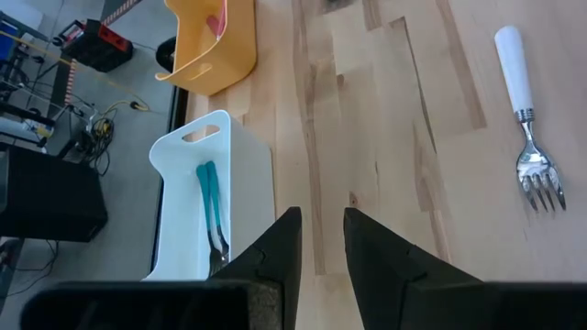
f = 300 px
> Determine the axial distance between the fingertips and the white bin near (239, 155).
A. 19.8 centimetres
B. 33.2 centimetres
A
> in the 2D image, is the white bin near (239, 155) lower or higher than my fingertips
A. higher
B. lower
A
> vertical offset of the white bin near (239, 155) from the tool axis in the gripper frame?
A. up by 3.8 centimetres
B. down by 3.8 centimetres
B
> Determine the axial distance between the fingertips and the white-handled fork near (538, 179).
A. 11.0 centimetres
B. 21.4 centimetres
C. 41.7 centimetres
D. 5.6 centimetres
A
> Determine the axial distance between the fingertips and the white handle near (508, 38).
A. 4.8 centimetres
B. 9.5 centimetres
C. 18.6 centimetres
C
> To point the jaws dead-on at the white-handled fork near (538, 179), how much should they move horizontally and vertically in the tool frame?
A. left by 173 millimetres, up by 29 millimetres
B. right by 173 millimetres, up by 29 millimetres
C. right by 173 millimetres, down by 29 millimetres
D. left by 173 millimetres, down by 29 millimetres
C
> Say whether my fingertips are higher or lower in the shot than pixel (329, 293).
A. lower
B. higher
B
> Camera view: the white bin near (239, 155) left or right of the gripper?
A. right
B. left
B
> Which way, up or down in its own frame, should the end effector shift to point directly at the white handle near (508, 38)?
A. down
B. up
B
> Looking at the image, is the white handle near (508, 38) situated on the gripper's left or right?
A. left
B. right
B
